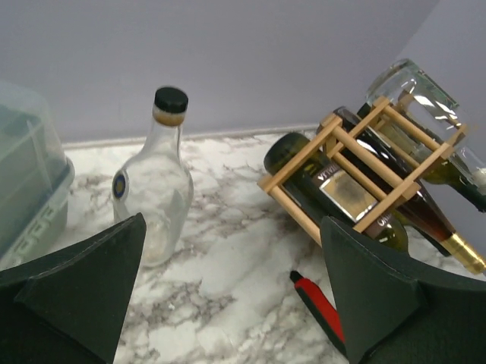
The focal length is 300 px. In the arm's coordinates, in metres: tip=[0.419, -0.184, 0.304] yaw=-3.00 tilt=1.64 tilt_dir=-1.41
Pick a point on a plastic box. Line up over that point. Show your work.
Plastic box: pixel (36, 170)
Going straight down, the gripper lands at: (157, 363)
Offset right in the image ≈ -0.160 m
Offset up in the image ≈ 0.119 m
Image right, in the arm's axes = (cos(yaw), sin(yaw)) = (cos(-3.00), sin(-3.00)) = (-0.990, -0.141)
Image up, in the arm's axes = (-sin(yaw), cos(yaw)) = (0.141, -0.990)
Move = offset right · image right + offset up · image up = -0.160 · (-0.990, -0.141) + 0.119 · (0.141, -0.990) = (0.175, -0.095) m
Goal = tip + move = (0.419, -0.184) + (0.175, -0.095) = (0.594, -0.279) m
Distance to move = √(0.175² + (-0.095)²) = 0.199 m
Lined up to begin with (within 0.02 m)? 0.199 ≥ 0.02, so no
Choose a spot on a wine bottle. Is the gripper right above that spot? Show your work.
Wine bottle: pixel (321, 187)
Going straight down, the gripper lands at: (157, 363)
Offset right in the image ≈ 0.145 m
Offset up in the image ≈ 0.164 m
Image right, in the arm's axes = (cos(yaw), sin(yaw)) = (cos(-3.00), sin(-3.00)) = (-0.990, -0.141)
Image up, in the arm's axes = (-sin(yaw), cos(yaw)) = (0.141, -0.990)
Move = offset right · image right + offset up · image up = 0.145 · (-0.990, -0.141) + 0.164 · (0.141, -0.990) = (-0.120, -0.183) m
Goal = tip + move = (0.419, -0.184) + (-0.120, -0.183) = (0.299, -0.367) m
Distance to move = √((-0.120)² + (-0.183)²) = 0.219 m
Lined up (within 0.02 m)? 0.219 ≥ 0.02, so no
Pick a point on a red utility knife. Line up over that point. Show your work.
Red utility knife: pixel (321, 309)
Going straight down, the gripper lands at: (157, 363)
Offset right in the image ≈ 0.220 m
Offset up in the image ≈ 0.083 m
Image right, in the arm's axes = (cos(yaw), sin(yaw)) = (cos(-3.00), sin(-3.00)) = (-0.990, -0.141)
Image up, in the arm's axes = (-sin(yaw), cos(yaw)) = (0.141, -0.990)
Move = offset right · image right + offset up · image up = 0.220 · (-0.990, -0.141) + 0.083 · (0.141, -0.990) = (-0.206, -0.113) m
Goal = tip + move = (0.419, -0.184) + (-0.206, -0.113) = (0.213, -0.297) m
Distance to move = √((-0.206)² + (-0.113)²) = 0.235 m
Lined up to begin with (within 0.02 m)? 0.235 ≥ 0.02, so no
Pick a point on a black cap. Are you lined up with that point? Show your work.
Black cap: pixel (171, 100)
Going straight down, the gripper lands at: (157, 363)
Offset right in the image ≈ -0.049 m (as if seen from straight overhead; perspective puts the point's pixel right of the landing spot)
Offset up in the image ≈ 0.136 m
Image right, in the arm's axes = (cos(yaw), sin(yaw)) = (cos(-3.00), sin(-3.00)) = (-0.990, -0.141)
Image up, in the arm's axes = (-sin(yaw), cos(yaw)) = (0.141, -0.990)
Move = offset right · image right + offset up · image up = -0.049 · (-0.990, -0.141) + 0.136 · (0.141, -0.990) = (0.068, -0.128) m
Goal = tip + move = (0.419, -0.184) + (0.068, -0.128) = (0.487, -0.312) m
Distance to move = √(0.068² + (-0.128)²) = 0.145 m
Lined up (within 0.02 m)? 0.145 ≥ 0.02, so no
